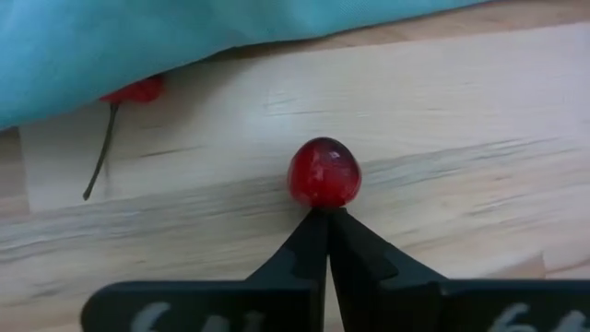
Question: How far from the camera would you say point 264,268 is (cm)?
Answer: Approximately 6.4 centimetres.

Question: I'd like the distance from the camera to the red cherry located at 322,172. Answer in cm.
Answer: Approximately 10.0 centimetres.

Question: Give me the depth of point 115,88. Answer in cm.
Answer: Approximately 8.1 centimetres.

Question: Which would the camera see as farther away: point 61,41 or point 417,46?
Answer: Point 417,46.

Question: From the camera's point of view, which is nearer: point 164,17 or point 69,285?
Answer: Point 164,17.

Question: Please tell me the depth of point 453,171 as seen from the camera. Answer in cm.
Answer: Approximately 12.4 centimetres.

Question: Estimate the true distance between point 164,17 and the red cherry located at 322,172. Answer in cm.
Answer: Approximately 6.3 centimetres.

